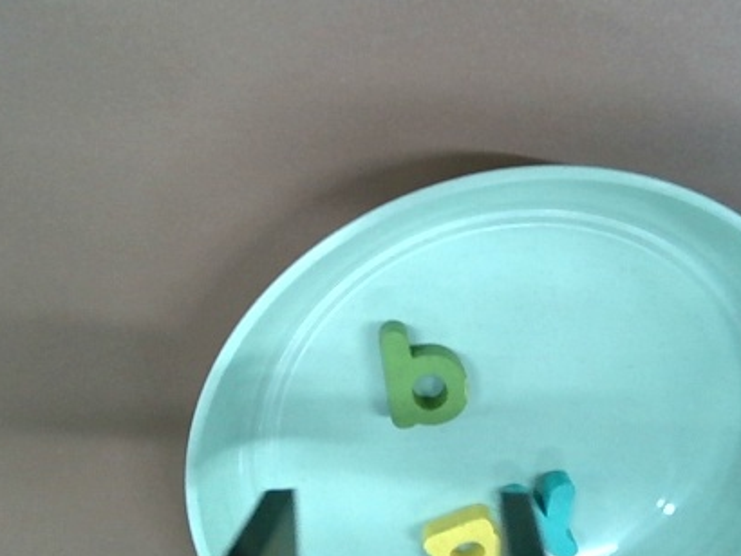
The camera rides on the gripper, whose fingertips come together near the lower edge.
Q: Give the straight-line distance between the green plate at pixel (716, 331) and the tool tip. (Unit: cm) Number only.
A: 11.4
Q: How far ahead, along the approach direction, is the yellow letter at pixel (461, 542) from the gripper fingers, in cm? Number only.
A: 6.4
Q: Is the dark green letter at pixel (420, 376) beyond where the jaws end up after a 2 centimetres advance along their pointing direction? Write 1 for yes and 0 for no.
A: 1
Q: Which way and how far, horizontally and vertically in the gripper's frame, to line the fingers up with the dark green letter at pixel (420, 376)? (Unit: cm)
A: right by 0.3, up by 2.4
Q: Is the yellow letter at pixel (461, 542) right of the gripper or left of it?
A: right
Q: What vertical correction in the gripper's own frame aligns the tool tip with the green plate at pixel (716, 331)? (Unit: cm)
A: up by 3.7
